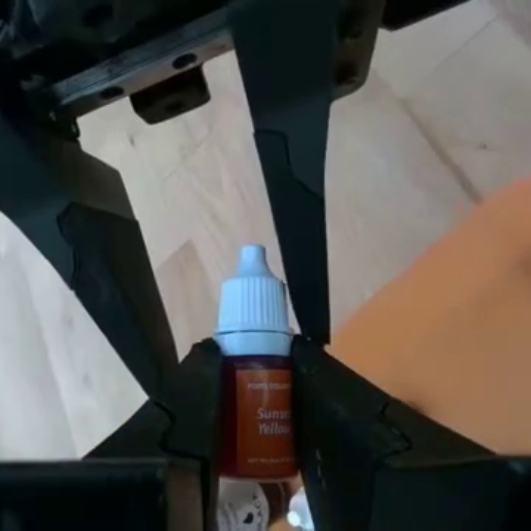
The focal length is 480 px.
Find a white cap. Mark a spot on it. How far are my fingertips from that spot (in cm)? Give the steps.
Where the fingertips would meet: pixel (248, 354), depth ≈ 11.0 cm
White cap: pixel (254, 301), depth ≈ 10.0 cm
Forward = object depth − fingertip depth = 10.0 − 11.0 = -1.0 cm
Right of the fingertips ≈ 0.0 cm
Down from the fingertips ≈ -1.3 cm
Straight-line distance = √(forward² + right² + down²) = √((-1.0)² + 0.0² + (-1.3)²) = 1.6 cm
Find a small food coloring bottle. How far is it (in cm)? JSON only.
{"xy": [255, 421], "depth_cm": 9.0}
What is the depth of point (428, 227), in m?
0.200
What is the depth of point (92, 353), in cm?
35.8
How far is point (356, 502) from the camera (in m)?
0.064
